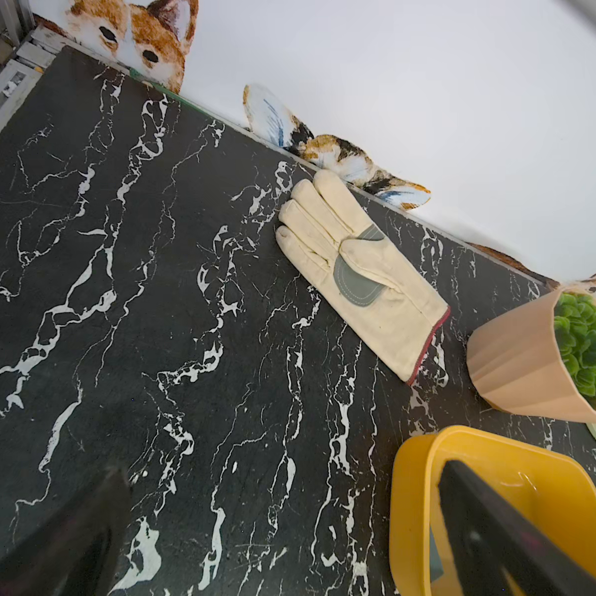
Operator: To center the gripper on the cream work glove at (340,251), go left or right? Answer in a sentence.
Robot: Relative to my fingers, the cream work glove at (340,251) is on my right.
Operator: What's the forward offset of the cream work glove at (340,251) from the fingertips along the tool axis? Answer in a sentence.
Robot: For the fingertips to be even with the cream work glove at (340,251), the arm must advance 315 mm.
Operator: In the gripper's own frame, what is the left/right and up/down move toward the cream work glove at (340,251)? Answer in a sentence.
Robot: The alignment correction needed for the cream work glove at (340,251) in the gripper frame is 62 mm to the right and 53 mm down.
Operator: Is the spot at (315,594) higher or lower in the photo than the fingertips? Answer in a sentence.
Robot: The spot at (315,594) is lower in the photo.
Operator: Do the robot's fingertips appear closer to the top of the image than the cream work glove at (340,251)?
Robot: No.
